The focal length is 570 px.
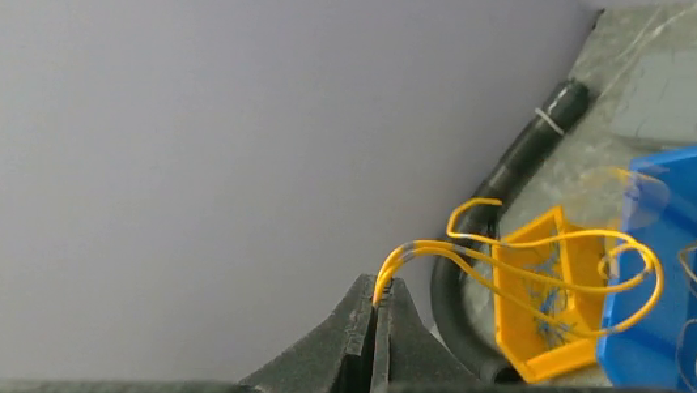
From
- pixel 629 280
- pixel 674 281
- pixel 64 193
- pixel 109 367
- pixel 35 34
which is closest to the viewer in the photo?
pixel 629 280

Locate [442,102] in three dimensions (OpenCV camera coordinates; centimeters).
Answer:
(14.9, -14.7, 88.4)

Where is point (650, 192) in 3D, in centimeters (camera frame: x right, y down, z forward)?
(30.2, -0.4, 54.0)

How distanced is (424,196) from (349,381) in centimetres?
84.6

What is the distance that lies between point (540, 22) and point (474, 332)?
0.505 meters

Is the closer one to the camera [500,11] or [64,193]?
[64,193]

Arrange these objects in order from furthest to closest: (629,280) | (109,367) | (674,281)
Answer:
1. (109,367)
2. (674,281)
3. (629,280)

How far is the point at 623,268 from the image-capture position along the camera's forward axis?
0.515 metres

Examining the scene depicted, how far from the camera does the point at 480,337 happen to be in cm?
79.4

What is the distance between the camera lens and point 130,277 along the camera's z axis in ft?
2.692

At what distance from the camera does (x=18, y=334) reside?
800mm

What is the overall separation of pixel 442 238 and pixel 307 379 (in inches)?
34.57

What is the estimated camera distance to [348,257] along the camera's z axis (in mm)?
904

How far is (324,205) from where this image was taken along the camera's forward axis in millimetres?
873

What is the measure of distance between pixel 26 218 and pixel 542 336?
0.678 meters

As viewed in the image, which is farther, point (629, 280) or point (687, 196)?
point (687, 196)

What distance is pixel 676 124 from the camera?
1.961 feet

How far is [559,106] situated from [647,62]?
14.9 cm

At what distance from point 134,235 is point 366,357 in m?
0.778

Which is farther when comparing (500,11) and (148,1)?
(500,11)

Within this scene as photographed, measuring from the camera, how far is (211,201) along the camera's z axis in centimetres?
82.4

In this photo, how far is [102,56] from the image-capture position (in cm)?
74.6

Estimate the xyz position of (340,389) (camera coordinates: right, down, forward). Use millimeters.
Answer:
(-1, 25, 72)
